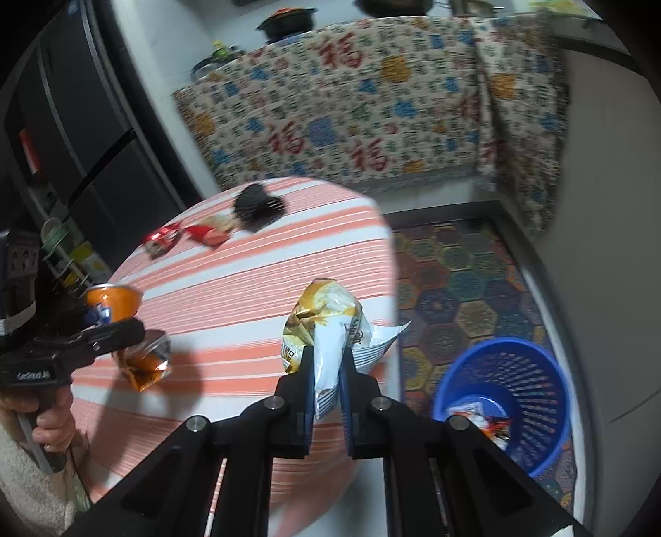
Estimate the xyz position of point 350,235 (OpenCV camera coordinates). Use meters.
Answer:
(0.025, -0.050, 0.273)

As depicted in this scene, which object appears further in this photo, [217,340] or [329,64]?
[329,64]

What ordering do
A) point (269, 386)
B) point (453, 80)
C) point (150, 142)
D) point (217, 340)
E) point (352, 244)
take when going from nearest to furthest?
point (269, 386) < point (217, 340) < point (352, 244) < point (453, 80) < point (150, 142)

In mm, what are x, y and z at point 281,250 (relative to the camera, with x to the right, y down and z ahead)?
(-53, -35, 287)

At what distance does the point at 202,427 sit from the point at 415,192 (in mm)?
848

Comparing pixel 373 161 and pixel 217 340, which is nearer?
pixel 217 340

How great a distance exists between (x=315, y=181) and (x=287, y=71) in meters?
0.392

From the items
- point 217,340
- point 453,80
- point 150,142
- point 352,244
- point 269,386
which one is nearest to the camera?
point 269,386

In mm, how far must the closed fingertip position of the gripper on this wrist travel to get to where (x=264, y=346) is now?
91

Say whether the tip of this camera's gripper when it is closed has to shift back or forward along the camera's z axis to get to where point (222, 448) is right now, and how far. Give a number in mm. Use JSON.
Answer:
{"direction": "back", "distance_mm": 69}

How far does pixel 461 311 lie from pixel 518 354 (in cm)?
29.6

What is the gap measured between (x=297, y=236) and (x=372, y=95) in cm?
52.0

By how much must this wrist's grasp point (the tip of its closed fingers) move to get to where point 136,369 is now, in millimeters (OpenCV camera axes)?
(-135, 25, 3)

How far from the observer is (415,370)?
55.0cm

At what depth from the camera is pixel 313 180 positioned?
40.7 centimetres

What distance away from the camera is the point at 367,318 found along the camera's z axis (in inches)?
7.65

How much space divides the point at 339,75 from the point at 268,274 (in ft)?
1.882

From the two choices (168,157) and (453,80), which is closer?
(453,80)

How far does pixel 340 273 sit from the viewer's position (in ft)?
0.771

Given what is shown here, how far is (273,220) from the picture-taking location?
0.337m

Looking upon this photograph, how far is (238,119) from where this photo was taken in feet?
1.908

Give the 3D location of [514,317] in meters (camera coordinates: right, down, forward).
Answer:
(0.500, 0.097, 0.541)

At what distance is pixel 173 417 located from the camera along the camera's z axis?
0.557 feet

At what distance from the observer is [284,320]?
215 mm

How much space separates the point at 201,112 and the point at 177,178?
225mm

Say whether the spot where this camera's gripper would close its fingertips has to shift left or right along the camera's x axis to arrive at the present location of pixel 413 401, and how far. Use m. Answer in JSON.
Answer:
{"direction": "right", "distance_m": 0.191}

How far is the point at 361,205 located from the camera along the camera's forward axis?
0.311 m
